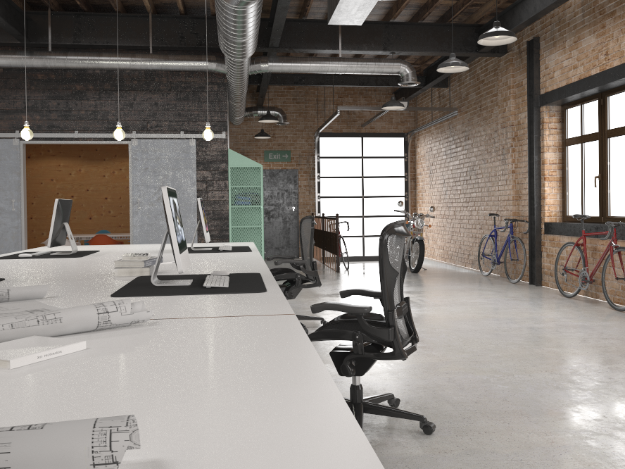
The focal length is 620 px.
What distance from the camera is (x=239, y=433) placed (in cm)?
105

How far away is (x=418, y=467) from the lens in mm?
2770

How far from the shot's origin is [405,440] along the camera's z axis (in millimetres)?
3087

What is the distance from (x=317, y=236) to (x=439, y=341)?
8.66 metres

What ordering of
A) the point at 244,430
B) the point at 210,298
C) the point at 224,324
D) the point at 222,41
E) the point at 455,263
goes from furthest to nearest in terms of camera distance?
the point at 455,263 → the point at 222,41 → the point at 210,298 → the point at 224,324 → the point at 244,430

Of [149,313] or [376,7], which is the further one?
[376,7]

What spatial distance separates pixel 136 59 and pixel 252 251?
4.45m

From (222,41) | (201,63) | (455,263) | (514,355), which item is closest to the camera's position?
(514,355)

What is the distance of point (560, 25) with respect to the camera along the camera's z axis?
26.9 feet

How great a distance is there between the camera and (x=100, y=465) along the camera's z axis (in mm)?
856

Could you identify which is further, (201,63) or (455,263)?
(455,263)

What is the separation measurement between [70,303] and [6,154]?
7571 mm

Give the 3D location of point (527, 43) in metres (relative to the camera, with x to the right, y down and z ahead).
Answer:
(3.13, -2.78, 8.94)

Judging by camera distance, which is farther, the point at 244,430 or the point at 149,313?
the point at 149,313

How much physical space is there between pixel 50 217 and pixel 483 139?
31.4 feet

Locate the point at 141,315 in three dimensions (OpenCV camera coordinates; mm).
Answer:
(-551, 259, 2023)

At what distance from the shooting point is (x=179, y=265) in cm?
293

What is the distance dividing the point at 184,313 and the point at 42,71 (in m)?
8.21

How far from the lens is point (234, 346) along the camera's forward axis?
5.64ft

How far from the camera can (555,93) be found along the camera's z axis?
27.4ft

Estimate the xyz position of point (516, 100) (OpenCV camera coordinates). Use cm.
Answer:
(316, -208, 955)

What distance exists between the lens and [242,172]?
9.97m

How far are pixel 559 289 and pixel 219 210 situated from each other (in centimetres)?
497
